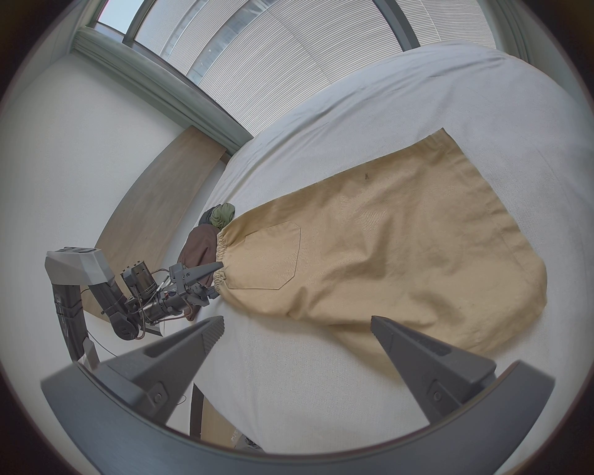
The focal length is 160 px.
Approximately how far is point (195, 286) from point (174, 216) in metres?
0.843

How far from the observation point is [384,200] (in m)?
0.190

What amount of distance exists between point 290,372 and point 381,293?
151mm

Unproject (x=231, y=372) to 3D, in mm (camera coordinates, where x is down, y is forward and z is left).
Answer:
(238, 220, 114)

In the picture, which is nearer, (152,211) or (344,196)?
(344,196)

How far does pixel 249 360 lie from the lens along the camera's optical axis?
21.4 centimetres

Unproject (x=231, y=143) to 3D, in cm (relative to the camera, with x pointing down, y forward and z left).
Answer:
(-80.8, 120.1, 55.3)

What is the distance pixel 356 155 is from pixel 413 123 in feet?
0.430

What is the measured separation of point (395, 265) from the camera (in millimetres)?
157

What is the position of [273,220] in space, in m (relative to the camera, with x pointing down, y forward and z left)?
(-0.033, 0.299, 0.042)

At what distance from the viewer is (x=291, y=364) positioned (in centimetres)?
17.5

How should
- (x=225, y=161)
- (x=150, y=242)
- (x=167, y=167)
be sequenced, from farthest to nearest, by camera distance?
(x=225, y=161), (x=167, y=167), (x=150, y=242)

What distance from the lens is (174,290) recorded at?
0.249 meters

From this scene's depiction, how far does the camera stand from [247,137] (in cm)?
117.8

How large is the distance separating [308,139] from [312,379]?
0.554m

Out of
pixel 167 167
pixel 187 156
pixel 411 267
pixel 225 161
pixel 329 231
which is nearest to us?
pixel 411 267

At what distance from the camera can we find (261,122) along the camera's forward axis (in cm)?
111.4

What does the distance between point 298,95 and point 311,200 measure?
1165mm

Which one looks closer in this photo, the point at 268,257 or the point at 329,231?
the point at 329,231

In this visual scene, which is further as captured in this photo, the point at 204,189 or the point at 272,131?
the point at 204,189

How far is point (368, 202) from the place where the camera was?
8.07 inches

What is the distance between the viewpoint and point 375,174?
210 mm

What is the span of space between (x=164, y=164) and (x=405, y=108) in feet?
4.313
